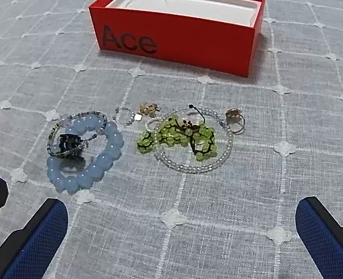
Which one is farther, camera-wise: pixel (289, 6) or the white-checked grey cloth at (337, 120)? pixel (289, 6)
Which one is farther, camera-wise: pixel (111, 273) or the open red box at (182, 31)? the open red box at (182, 31)
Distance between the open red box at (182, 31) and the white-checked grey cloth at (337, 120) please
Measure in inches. 6.6 in
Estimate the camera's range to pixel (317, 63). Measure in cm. 26.4 cm
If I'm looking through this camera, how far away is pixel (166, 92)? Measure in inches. 10.0 in
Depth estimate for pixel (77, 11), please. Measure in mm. 384 mm
